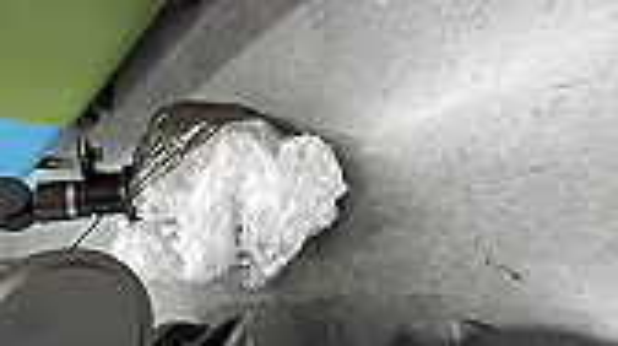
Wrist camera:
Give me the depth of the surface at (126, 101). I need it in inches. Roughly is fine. 37 inches.
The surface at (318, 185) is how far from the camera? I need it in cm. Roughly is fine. 39 centimeters.
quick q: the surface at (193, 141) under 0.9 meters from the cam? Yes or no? Yes.
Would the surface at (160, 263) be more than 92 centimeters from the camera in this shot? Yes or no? No.
